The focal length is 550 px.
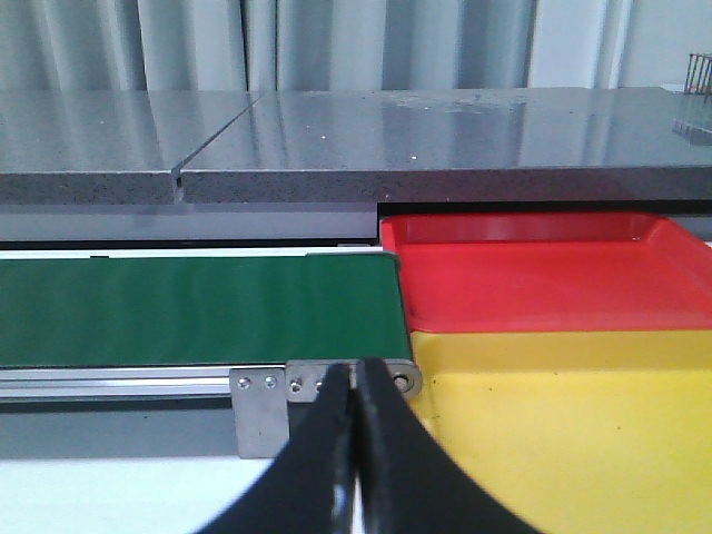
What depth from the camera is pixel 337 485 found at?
0.231 feet

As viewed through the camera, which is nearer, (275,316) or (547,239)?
(275,316)

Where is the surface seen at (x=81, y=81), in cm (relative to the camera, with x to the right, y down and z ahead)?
(-59.0, -37.6, 120.5)

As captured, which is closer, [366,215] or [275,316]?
[275,316]

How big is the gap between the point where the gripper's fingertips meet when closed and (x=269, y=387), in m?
0.224

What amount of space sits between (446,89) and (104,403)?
102.0cm

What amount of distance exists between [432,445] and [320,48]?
1.207 meters

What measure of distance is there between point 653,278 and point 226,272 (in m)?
0.422

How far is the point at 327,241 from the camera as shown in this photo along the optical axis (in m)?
0.658

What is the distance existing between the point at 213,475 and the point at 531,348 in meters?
0.245

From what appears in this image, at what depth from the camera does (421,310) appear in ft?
1.671

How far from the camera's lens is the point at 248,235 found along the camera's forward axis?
0.653 metres

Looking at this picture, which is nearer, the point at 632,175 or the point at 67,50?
the point at 632,175

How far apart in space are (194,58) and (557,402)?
105.4cm

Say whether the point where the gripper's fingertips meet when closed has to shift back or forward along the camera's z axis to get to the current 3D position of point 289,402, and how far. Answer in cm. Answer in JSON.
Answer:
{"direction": "forward", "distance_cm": 21.7}

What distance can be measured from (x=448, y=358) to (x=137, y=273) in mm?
255

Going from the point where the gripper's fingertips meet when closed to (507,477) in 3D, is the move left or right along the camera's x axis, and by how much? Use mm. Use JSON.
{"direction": "right", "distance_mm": 90}

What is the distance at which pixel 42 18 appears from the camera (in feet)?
3.818

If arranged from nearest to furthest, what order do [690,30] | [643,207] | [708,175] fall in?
[708,175]
[643,207]
[690,30]

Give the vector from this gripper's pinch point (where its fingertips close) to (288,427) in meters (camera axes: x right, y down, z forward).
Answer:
(-0.043, 0.077, 0.228)

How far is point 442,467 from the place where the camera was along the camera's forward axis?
7.4 centimetres

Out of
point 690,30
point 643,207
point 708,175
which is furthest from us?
point 690,30

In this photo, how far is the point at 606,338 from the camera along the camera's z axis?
16.41 inches

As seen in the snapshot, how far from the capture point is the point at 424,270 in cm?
58.4

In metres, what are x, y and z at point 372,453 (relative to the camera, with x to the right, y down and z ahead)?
(0.003, 0.030, 0.082)

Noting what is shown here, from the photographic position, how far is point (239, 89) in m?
1.170

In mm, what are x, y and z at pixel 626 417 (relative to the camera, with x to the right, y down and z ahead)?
(186, 111, 375)
